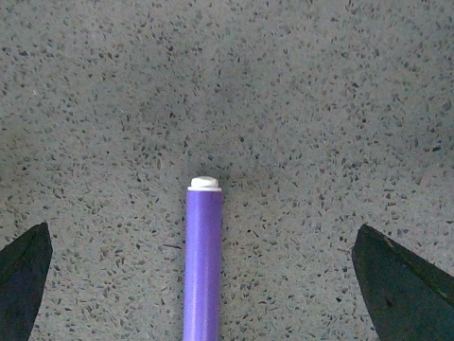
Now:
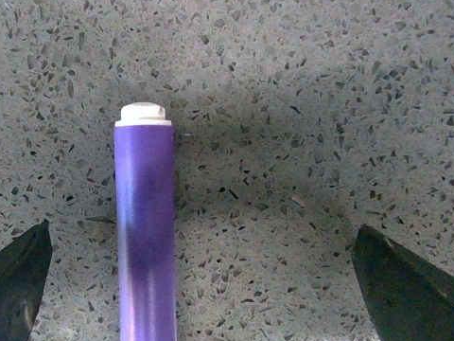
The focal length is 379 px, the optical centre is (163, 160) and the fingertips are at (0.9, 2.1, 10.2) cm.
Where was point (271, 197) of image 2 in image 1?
[279, 237]
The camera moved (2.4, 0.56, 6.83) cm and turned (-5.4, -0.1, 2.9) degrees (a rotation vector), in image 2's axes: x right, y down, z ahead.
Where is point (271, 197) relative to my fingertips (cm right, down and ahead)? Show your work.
Match in image 1: (279, 237)
Lens distortion: small
Without the rotation = (279, 237) rotated by (5.4, 0.1, -2.9) degrees = (281, 195)
Parallax in x = 281 - 271 = 10 px
Pixels from centre = 281 - 163 = 118 px
Depth = (focal length · move right - pixels from centre · move ahead) / parallax = (379 · 2.4 - 118 · 6.83) / 10 = (909.6 - 805.94) / 10 = 103.66 / 10 = 10.4 cm
Right of the camera = (x - centre x) · depth / focal length = (271 - 163) · 10.4 / 379 = 3.0 cm
Down from the camera = (y - centre y) · depth / focal length = (197 - 160) · 10.4 / 379 = 1.0 cm
Offset = (right, down, depth) - fingertips = (3.0, 1.0, 10.4) - (0.9, 2.1, 10.2) = (2.1, -1.1, 0.2) cm
Is that point where the fingertips would close? maybe
